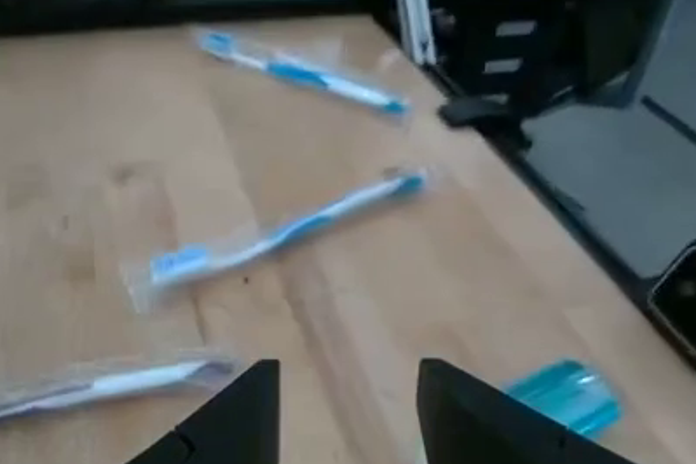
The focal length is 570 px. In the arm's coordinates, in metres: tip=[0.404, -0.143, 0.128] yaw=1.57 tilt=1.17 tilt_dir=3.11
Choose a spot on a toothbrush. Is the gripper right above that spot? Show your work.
Toothbrush: pixel (292, 70)
Spot straight below the gripper: below the image
Error right in the image: about -0.006 m
Error up in the image: about 0.383 m
Image right, in the arm's axes = (cos(yaw), sin(yaw)) = (cos(1.57), sin(1.57)) = (0.001, 1.000)
Image up, in the arm's axes = (-sin(yaw), cos(yaw)) = (-1.000, 0.001)
Move = error right * image right + error up * image up = -0.006 * (0.001, 1.000) + 0.383 * (-1.000, 0.001) = (-0.383, -0.006) m
Target = tip + move = (0.404, -0.143) + (-0.383, -0.006) = (0.021, -0.149) m
Distance to move = sqrt((-0.383)^2 + (-0.006)^2) = 0.383 m
Lined up (within 0.02 m)? 0.383 >= 0.02, so no
